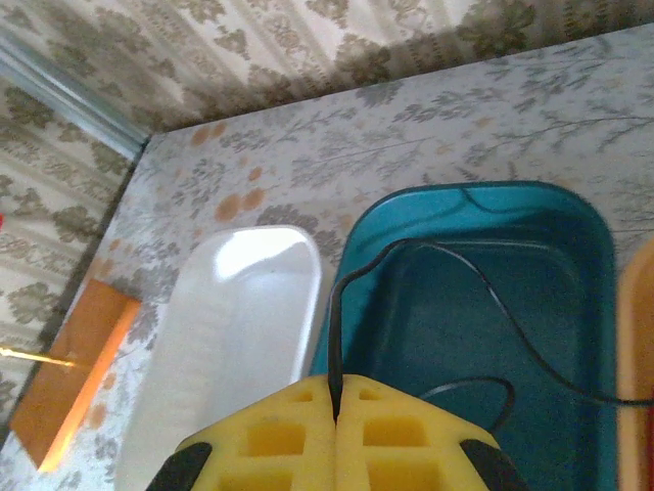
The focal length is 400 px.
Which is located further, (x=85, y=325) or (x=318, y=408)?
(x=85, y=325)

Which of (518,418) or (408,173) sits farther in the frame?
(408,173)

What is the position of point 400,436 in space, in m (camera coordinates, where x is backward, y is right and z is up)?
(-0.072, 0.013, -0.035)

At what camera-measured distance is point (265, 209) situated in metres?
0.459

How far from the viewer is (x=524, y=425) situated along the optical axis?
24.1 cm

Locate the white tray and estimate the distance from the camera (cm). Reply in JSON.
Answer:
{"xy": [234, 307], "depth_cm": 41.2}

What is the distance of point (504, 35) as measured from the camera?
0.371 meters

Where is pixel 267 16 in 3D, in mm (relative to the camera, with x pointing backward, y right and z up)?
(-425, -67, 245)

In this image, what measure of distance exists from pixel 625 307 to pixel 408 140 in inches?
9.82

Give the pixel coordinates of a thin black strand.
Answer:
[405,241]

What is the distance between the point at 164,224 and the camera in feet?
1.828

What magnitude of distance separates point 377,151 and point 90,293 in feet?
1.433

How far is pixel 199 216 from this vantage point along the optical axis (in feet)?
1.708

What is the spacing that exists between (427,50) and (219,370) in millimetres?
385

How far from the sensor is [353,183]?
40.4 cm

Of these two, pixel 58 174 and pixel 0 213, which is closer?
pixel 0 213

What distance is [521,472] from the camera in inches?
9.16

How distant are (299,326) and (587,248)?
0.232 metres

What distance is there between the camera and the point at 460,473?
55mm
